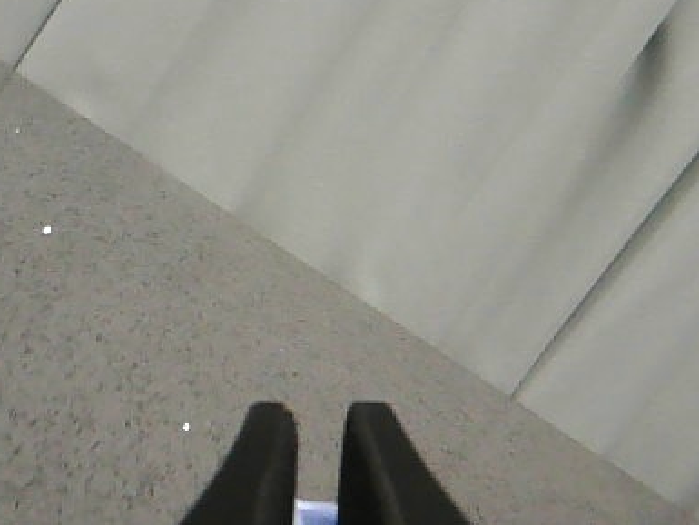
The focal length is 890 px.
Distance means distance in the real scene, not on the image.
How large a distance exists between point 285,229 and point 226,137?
0.268 ft

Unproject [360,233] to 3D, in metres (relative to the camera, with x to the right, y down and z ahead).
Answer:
(0.008, -0.021, 0.656)

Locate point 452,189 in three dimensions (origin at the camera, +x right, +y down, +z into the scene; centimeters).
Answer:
(7.5, -5.3, 64.8)

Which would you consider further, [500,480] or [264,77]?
[264,77]

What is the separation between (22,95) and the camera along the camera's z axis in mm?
573

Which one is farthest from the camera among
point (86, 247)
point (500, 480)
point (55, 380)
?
point (500, 480)

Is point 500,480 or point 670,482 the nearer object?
point 500,480

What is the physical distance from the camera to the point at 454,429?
0.575 meters

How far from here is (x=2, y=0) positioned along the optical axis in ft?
1.905

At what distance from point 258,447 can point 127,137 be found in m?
0.551

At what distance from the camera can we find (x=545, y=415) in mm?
715

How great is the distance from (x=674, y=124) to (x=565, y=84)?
8.3cm

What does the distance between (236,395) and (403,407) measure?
15.1 cm

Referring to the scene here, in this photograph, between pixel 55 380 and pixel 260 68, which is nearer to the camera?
pixel 55 380

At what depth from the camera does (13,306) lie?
0.370 m

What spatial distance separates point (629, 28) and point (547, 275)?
0.610 feet

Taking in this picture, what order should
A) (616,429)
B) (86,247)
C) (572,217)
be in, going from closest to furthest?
1. (86,247)
2. (572,217)
3. (616,429)

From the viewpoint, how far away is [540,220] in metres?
0.659

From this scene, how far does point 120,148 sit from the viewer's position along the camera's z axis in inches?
23.93

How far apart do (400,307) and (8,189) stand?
0.317m

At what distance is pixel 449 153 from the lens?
639 mm

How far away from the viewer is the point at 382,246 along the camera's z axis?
660 mm

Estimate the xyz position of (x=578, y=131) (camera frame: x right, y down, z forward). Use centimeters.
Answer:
(16.2, -9.3, 63.6)
